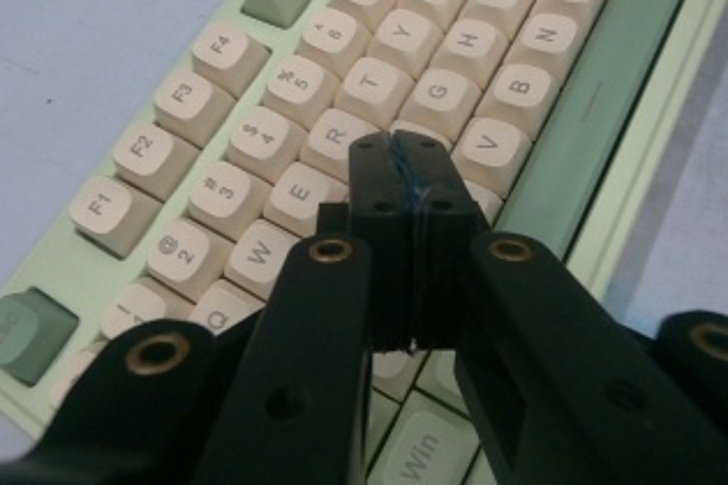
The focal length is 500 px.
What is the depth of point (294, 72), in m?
0.142
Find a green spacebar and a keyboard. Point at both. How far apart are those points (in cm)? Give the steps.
Green spacebar: pixel (546, 202), depth ≈ 12.1 cm
Keyboard: pixel (509, 42), depth ≈ 14.4 cm
Offset across the image ≈ 4.6 cm
Depth offset = 14.4 - 12.1 = 2.3 cm
Total distance = √(offset across the image² + depth offset²) = √(4.6² + 2.3²) = 5.1 cm
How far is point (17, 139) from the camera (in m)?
0.203
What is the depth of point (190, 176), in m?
0.141
